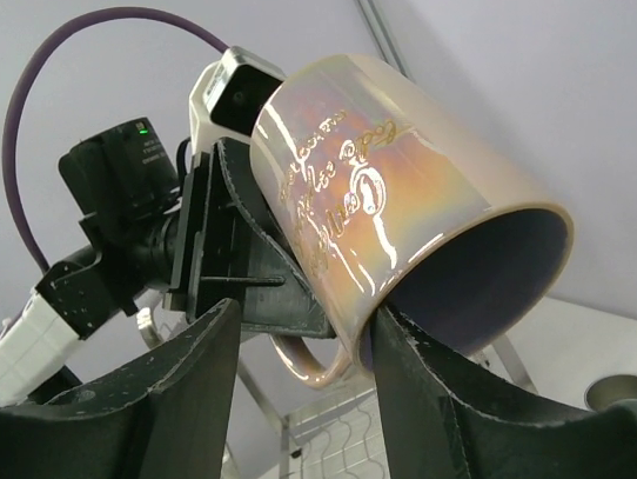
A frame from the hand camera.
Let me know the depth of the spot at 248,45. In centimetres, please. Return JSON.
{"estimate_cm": 83.9}

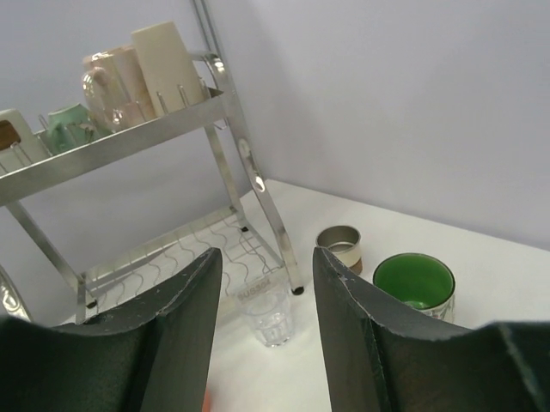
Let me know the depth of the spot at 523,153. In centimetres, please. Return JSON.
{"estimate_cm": 51.3}

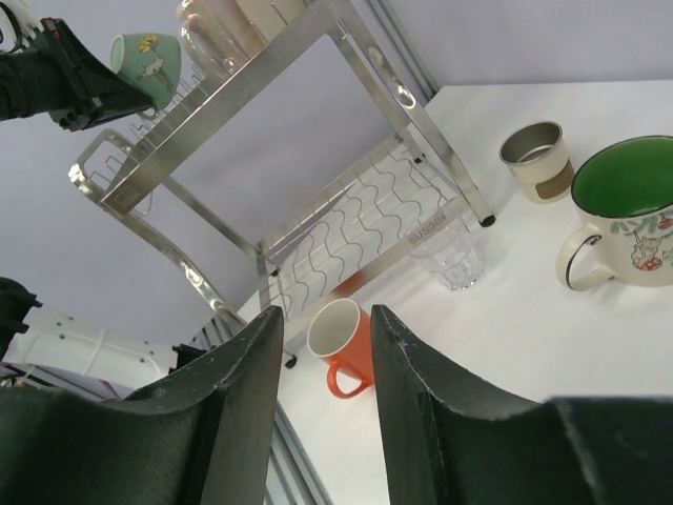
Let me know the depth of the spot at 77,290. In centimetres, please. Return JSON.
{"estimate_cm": 80.3}

